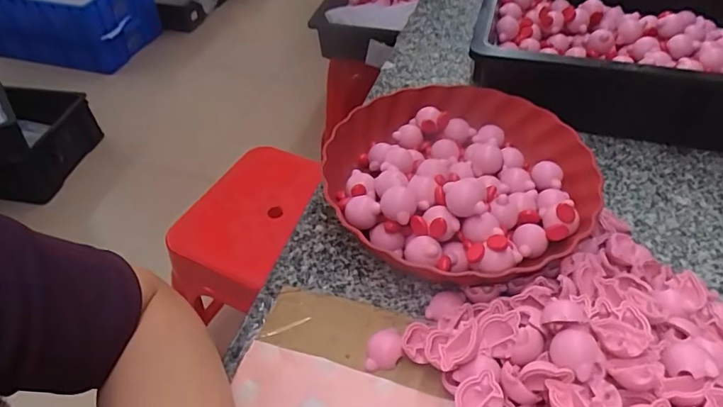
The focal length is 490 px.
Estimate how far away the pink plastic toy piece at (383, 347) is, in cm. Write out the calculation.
Opposite edges: (383, 329), (383, 369)
Real span ≈ 3.0 cm
Span in the image = 369 − 329 = 40 px
Distance = focal length × real span ÷ span in the image = 490 × 3.0 ÷ 40 = 36.8 cm
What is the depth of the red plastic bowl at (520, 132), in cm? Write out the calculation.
Opposite edges: (324, 185), (602, 185)
Real span ≈ 26.0 cm
Span in the image = 602 − 324 = 278 px
Distance = focal length × real span ÷ span in the image = 490 × 26.0 ÷ 278 = 45.8 cm
